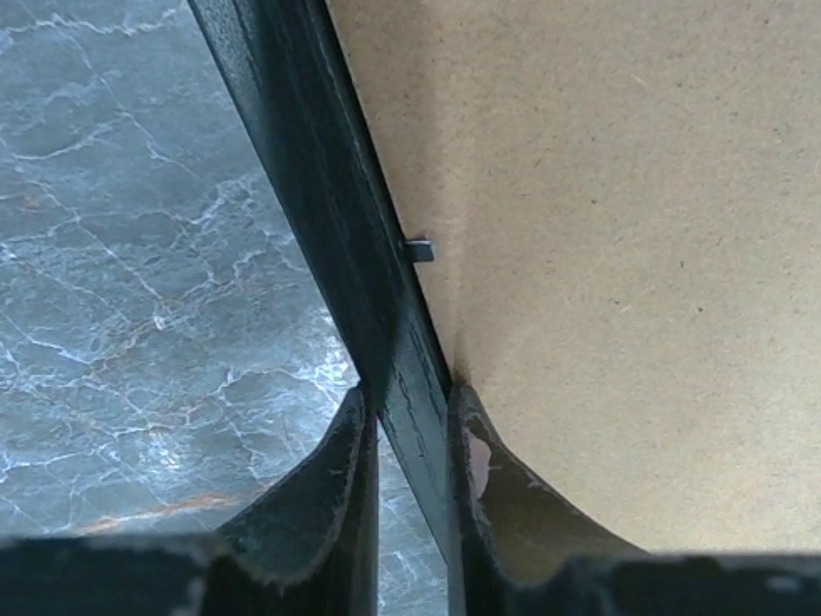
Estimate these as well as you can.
Tell me the sideways offset of the brown backing board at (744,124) relative to the end effector. Give it in inches. Round it. Answer: right: 2
